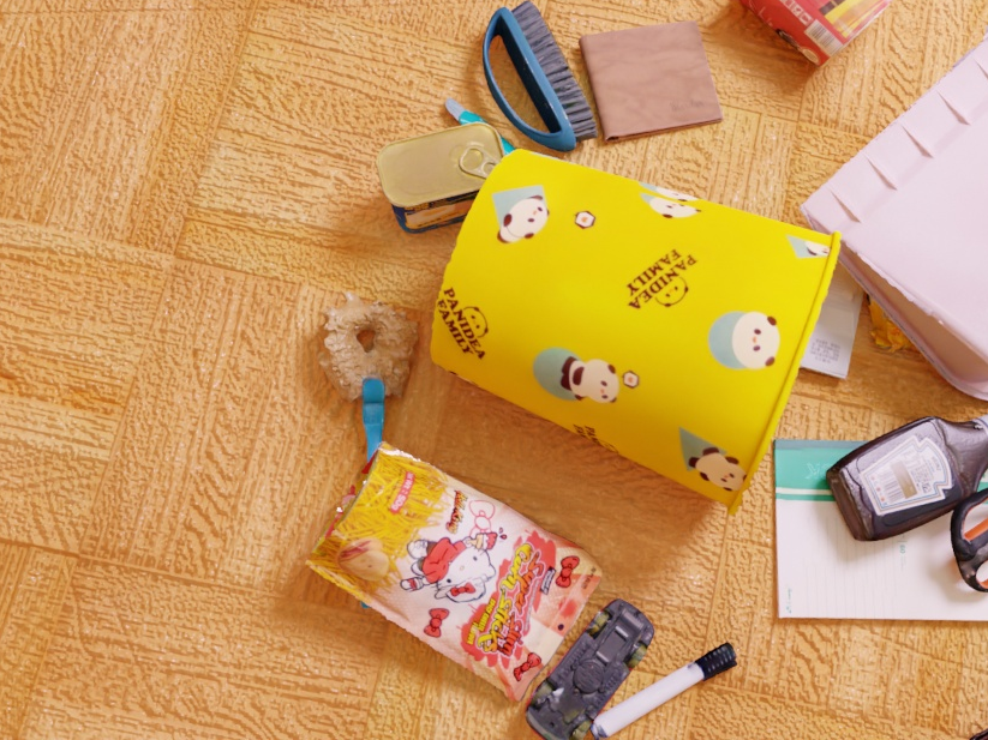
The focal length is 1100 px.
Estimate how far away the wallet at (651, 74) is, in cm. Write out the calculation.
Edges: (590, 89), (709, 68)
Physical span ≈ 10.9 cm
Span in the image = sqrt((709 - 590)^2 + (89 - 68)^2) = 121 px
Depth = focal length * physical span / span in the image = 1100 * 10.9 / 121 = 99.1 cm
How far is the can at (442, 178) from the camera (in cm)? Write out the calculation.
Edges: (380, 183), (507, 151)
Physical span ≈ 11.0 cm
Span in the image = sqrt((507 - 380)^2 + (183 - 151)^2) = 131 px
Depth = focal length * physical span / span in the image = 1100 * 11.0 / 131 = 92.4 cm
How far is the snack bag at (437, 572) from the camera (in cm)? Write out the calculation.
Edges: (347, 495), (565, 637)
Physical span ≈ 20.1 cm
Span in the image = sqrt((565 - 347)^2 + (637 - 495)^2) = 260 px
Depth = focal length * physical span / span in the image = 1100 * 20.1 / 260 = 85.0 cm
